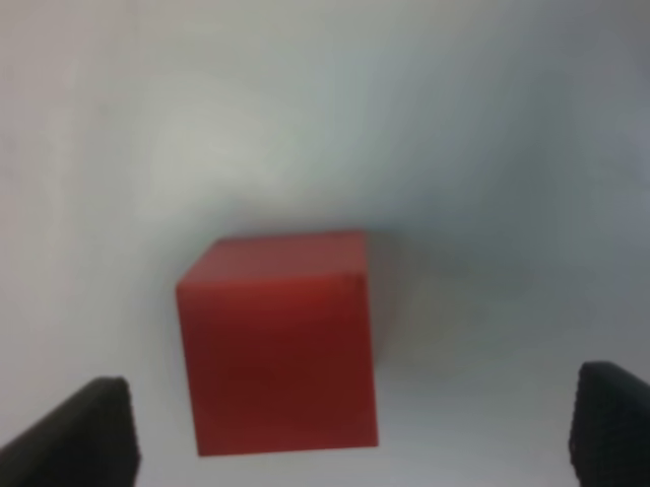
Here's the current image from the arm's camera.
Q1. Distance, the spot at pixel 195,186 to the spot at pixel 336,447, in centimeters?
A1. 7.7 centimeters

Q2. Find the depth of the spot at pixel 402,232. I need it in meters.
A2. 0.163 meters

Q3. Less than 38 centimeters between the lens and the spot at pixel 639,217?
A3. yes

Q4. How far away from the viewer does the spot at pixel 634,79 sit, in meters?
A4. 0.152 meters

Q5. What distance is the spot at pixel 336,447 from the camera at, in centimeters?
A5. 13.4 centimeters

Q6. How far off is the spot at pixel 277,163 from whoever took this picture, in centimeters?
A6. 16.2 centimeters

